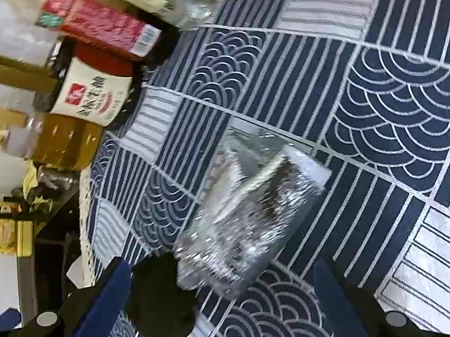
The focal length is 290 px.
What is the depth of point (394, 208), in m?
0.130
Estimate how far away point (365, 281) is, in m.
0.134
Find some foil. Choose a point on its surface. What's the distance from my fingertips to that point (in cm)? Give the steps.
Where the fingertips would meet: pixel (220, 267), depth ≈ 12.9 cm
Foil: pixel (266, 183), depth ≈ 12.7 cm
Forward = object depth - fingertip depth = 12.7 - 12.9 = -0.2 cm
Right of the fingertips ≈ 2.0 cm
Down from the fingertips ≈ -3.8 cm
Distance = sqrt(forward^2 + right^2 + down^2) = sqrt((-0.2)^2 + 2.0^2 + (-3.8)^2) = 4.3 cm
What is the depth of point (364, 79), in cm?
14.9
